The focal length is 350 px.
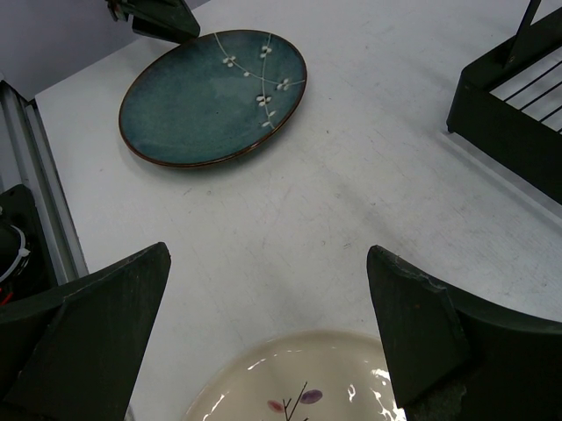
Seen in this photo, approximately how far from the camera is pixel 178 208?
0.335 meters

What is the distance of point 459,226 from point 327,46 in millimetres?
272

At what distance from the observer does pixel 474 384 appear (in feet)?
0.226

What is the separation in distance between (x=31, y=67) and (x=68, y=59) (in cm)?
5.3

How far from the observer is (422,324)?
93 millimetres

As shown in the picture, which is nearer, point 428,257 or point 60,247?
point 428,257

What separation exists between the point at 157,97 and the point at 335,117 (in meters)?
0.208

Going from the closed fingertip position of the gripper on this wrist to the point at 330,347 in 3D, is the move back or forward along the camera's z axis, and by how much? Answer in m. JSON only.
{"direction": "forward", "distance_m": 0.091}

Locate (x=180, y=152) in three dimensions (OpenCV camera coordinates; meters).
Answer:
(-0.105, -0.066, 0.358)

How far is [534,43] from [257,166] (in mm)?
265

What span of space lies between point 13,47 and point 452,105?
0.585 meters

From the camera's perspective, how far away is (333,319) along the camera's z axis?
0.255 m

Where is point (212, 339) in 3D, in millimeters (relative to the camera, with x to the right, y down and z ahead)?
(-53, 96, 264)

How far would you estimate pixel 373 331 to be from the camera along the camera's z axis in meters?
0.245

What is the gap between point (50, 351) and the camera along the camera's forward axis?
0.245ft

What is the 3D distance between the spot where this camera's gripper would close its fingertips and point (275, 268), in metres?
0.137

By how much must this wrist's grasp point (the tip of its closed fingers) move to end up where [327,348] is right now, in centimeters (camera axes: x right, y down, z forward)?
(3.9, 7.7, 9.1)

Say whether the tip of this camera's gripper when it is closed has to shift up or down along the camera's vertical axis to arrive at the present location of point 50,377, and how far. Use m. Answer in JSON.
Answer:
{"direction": "down", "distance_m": 0.019}

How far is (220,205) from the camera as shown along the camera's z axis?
326mm

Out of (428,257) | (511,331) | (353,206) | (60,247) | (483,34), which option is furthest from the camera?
(483,34)

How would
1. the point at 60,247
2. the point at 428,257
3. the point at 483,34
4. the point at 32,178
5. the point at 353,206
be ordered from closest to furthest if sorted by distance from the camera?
the point at 428,257 < the point at 353,206 < the point at 60,247 < the point at 483,34 < the point at 32,178

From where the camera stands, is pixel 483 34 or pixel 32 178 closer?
pixel 483 34

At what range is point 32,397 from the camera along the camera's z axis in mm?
71

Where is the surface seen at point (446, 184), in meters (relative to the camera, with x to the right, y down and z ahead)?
(0.141, -0.027, 0.291)

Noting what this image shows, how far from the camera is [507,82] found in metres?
0.322

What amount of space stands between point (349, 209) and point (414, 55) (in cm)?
20.9

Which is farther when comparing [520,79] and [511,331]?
[520,79]
